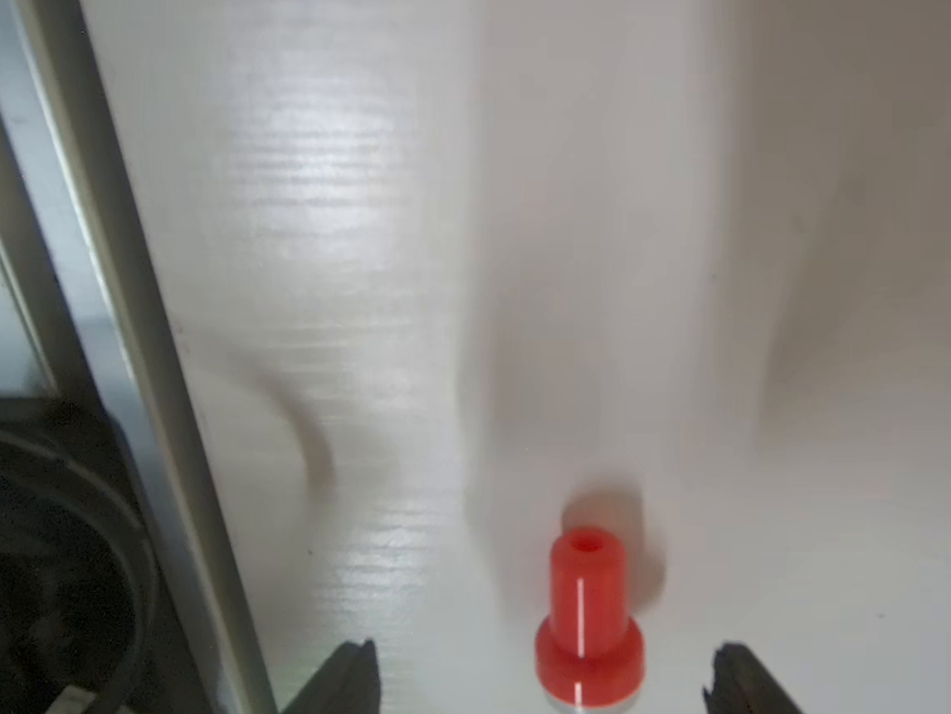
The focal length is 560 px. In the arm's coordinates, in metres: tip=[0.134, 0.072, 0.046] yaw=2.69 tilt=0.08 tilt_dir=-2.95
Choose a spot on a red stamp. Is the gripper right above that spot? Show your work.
Red stamp: at (585, 604)
Going straight down, the gripper lands at: (534, 512)
Offset right in the picture: about 0.010 m
Offset up in the picture: about -0.012 m
Picture right, in the arm's axes = (cos(yaw), sin(yaw)) = (cos(2.69), sin(2.69)) = (-0.900, 0.436)
Picture up, in the arm's axes = (-sin(yaw), cos(yaw)) = (-0.436, -0.900)
Move = offset right * picture right + offset up * picture up = 0.010 * (-0.900, 0.436) + (-0.012) * (-0.436, -0.900) = (-0.004, 0.015) m
New position = tip + move = (0.134, 0.072) + (-0.004, 0.015) = (0.130, 0.087) m
Distance to move = sqrt((-0.004)^2 + 0.015^2) = 0.016 m
Lined up (within 0.02 m)? 0.016 < 0.02, so yes
